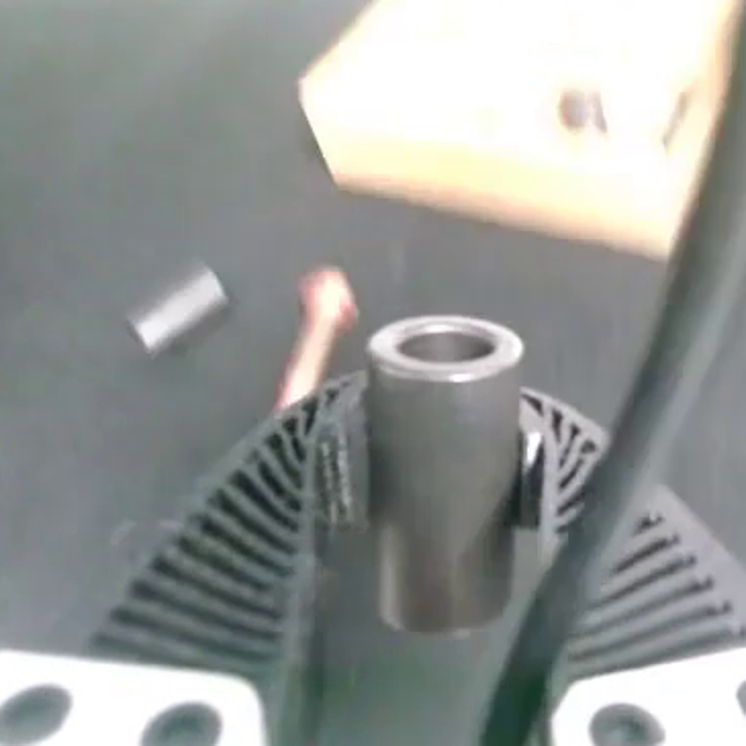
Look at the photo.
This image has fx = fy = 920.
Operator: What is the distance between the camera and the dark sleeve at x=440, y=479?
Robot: About 111 millimetres.
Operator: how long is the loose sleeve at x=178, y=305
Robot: About 37 millimetres.
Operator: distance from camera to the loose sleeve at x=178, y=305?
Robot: About 359 millimetres.
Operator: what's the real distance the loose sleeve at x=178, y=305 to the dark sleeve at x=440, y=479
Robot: About 275 millimetres.
